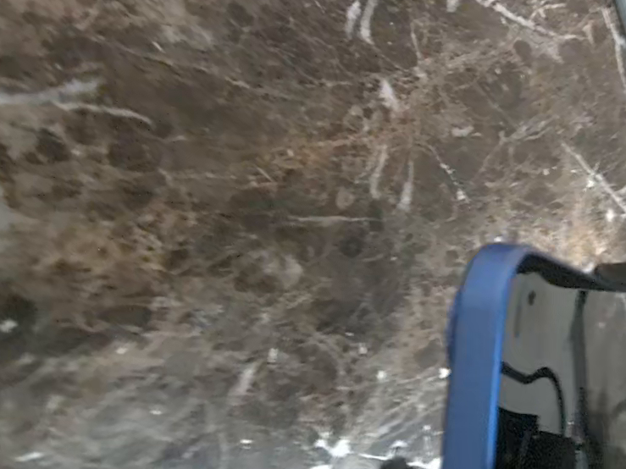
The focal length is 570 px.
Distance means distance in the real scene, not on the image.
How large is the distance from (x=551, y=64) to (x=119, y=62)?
0.24 meters

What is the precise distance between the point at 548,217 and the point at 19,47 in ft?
0.80

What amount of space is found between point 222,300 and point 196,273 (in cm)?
1.2

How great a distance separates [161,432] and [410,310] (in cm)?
10.0

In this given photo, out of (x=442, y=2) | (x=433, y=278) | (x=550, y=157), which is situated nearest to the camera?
(x=433, y=278)

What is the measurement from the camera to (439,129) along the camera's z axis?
0.27 m

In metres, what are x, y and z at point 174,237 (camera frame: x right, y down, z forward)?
(-0.041, 0.000, 0.211)

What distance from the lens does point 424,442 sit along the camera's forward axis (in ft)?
0.81

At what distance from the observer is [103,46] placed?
208 millimetres

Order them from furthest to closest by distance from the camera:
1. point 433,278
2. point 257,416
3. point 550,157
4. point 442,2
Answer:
point 550,157, point 442,2, point 433,278, point 257,416

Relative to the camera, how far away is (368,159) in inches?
9.90

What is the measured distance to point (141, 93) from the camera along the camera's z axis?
21.1 centimetres

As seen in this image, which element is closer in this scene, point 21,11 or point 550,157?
point 21,11

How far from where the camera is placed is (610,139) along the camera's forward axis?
352mm

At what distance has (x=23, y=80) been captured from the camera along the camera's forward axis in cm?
19.7

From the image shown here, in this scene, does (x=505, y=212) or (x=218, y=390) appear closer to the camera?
(x=218, y=390)

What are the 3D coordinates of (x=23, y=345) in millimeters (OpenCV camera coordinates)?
(-72, 26, 190)

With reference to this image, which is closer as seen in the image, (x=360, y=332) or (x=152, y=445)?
(x=152, y=445)

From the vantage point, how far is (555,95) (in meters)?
0.33

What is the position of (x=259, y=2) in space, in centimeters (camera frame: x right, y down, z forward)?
(-1.9, -8.6, 23.6)

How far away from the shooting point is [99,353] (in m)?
0.20

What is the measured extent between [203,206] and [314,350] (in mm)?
63

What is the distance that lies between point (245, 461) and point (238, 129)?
106mm
